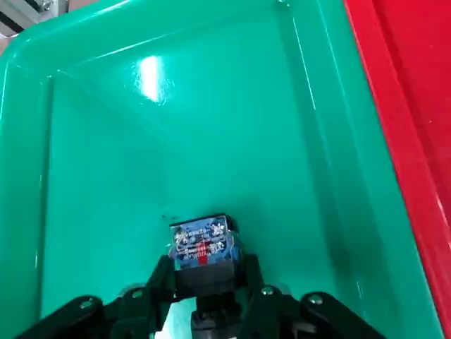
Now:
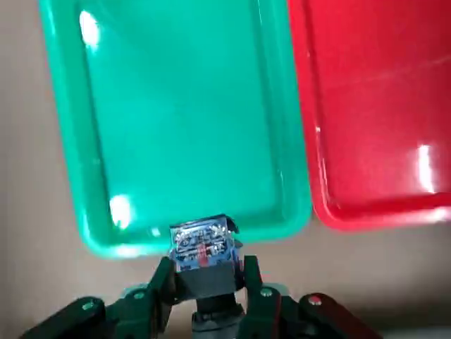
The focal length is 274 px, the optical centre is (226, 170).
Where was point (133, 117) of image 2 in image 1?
[93, 240]
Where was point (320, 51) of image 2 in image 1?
[428, 116]
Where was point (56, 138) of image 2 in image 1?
out of view
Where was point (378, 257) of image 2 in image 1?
out of view
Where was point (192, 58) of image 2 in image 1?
[191, 142]
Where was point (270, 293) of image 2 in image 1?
on the gripper
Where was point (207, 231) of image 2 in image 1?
moved
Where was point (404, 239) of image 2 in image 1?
out of view
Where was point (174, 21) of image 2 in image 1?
[167, 92]
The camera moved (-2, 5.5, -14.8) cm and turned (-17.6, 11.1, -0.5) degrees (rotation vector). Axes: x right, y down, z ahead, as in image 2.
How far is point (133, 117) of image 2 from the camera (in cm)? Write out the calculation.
In image 1: (93, 240)
Lens distortion: small
Corrected for the turn = (93, 240) rotated by (17.6, -11.1, 0.5) degrees = (25, 156)
Shift in x = 25 − 133 = -108 px
Pixels from centre = 25 − 226 = -201 px
Depth = (focal length × move right − pixels from centre × move ahead) ÷ shift = (274 × (-2) − (-201) × (-14.8)) ÷ (-108) = (-548 − 2974.8) ÷ (-108) = -3522.8 ÷ (-108) = 32.6 cm
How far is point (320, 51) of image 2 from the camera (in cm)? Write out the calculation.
In image 1: (428, 116)
Lens distortion: small
Corrected for the turn = (428, 116) rotated by (17.6, -11.1, 0.5) degrees = (372, 34)
Shift in x = 372 − 320 = 52 px
Pixels from centre = 372 − 226 = 146 px
Depth = (focal length × move right − pixels from centre × move ahead) ÷ shift = (274 × (-2) − 146 × (-14.8)) ÷ 52 = (-548 − (-2160.8)) ÷ 52 = 1612.8 ÷ 52 = 31.0 cm
